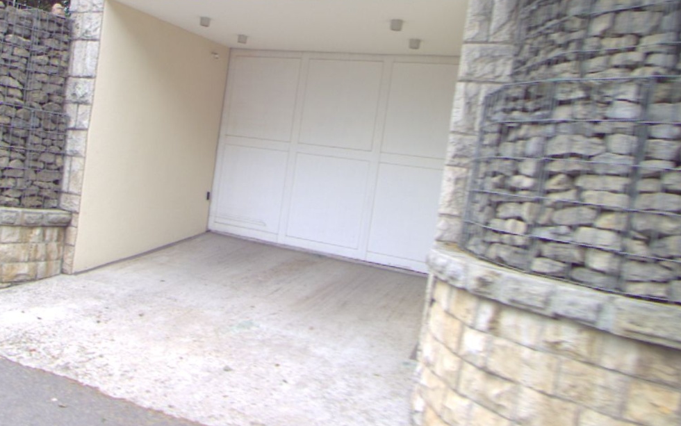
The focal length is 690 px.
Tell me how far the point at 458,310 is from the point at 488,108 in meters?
1.37

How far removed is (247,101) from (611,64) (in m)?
6.05

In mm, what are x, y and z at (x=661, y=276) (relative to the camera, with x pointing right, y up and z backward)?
(1455, -284, -3433)

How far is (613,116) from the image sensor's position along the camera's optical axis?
142 inches

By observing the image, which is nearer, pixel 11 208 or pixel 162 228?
pixel 11 208

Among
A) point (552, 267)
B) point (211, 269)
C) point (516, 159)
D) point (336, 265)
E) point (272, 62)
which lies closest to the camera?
point (552, 267)

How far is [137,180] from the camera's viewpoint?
7901 millimetres

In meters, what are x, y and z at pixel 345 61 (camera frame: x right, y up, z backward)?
(0.03, 1.83, -8.70)

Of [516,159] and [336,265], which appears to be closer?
[516,159]

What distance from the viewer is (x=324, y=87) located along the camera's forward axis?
8.81 metres

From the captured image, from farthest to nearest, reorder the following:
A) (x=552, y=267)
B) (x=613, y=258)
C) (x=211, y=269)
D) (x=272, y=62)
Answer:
(x=272, y=62), (x=211, y=269), (x=552, y=267), (x=613, y=258)

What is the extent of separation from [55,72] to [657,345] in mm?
6152

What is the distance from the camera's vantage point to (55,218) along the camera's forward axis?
687 cm

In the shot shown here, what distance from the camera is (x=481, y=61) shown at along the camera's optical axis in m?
5.47

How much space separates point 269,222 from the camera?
9.08 m

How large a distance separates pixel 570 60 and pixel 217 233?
20.4ft

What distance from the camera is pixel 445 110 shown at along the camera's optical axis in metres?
8.21

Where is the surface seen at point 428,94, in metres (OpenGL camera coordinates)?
(1.00, 1.33, -8.28)

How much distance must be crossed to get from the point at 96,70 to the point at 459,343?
493 centimetres

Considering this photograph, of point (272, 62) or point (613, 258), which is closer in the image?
point (613, 258)

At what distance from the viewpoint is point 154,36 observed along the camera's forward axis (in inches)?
308

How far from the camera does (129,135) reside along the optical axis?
7.68 metres

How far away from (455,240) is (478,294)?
5.58 ft
